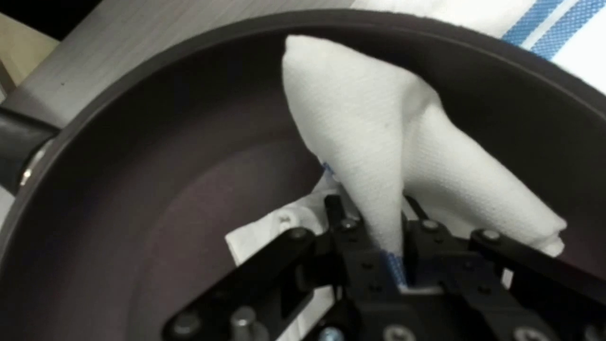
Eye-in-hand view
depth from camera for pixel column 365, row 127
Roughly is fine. 13 centimetres.
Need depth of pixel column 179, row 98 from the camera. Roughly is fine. 17 centimetres.
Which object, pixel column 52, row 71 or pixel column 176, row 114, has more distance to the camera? Pixel column 52, row 71.
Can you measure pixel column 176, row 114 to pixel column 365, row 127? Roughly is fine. 10 centimetres.
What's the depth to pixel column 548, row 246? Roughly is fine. 13 centimetres.
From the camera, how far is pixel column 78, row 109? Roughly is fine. 23 centimetres.
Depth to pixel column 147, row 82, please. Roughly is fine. 16 centimetres.
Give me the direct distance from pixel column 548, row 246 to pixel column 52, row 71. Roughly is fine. 31 centimetres.
